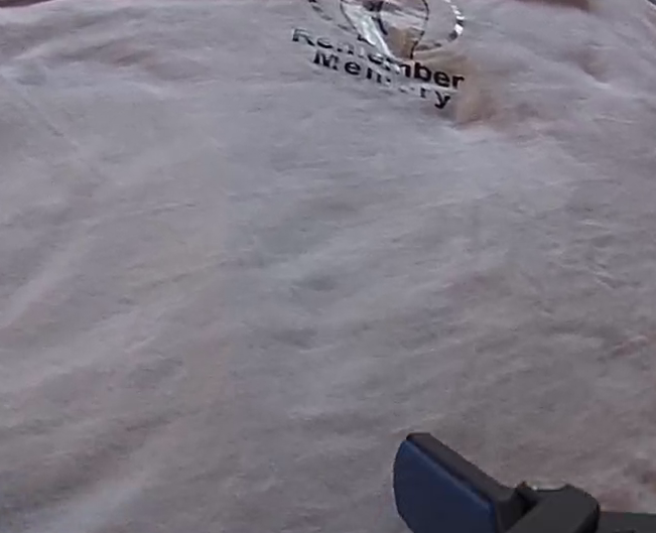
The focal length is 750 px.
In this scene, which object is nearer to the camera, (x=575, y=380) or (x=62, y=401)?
(x=62, y=401)

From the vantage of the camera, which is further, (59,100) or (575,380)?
(59,100)

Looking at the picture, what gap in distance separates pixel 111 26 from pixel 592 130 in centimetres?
20.7

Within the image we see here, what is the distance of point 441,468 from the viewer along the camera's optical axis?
0.126 meters

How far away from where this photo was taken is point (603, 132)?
0.312m

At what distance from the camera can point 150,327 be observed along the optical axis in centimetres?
18.4

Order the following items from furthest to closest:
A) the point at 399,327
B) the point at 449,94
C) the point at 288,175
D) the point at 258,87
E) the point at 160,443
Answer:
the point at 449,94, the point at 258,87, the point at 288,175, the point at 399,327, the point at 160,443

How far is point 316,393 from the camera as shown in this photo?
0.184m

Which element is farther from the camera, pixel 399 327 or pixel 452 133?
pixel 452 133

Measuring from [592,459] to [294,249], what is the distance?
4.09 inches

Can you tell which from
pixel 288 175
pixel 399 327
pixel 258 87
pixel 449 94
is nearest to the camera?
pixel 399 327

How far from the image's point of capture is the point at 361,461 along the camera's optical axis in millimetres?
174

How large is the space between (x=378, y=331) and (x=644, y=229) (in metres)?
0.132

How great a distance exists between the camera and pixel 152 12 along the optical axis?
0.964 ft

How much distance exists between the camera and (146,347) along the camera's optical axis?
0.590ft

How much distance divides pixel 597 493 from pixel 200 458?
0.346 feet

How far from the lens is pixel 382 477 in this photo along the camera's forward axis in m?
0.173

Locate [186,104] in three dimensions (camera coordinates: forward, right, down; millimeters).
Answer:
(256, -49, -57)

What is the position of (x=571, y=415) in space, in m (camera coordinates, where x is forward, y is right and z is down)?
(0.200, 0.069, 0.041)

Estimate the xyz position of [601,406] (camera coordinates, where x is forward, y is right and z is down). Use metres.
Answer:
(0.205, 0.080, 0.039)

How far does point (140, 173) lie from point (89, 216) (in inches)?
0.97

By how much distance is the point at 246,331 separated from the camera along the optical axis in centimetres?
19.1

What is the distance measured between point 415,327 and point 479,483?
93 mm
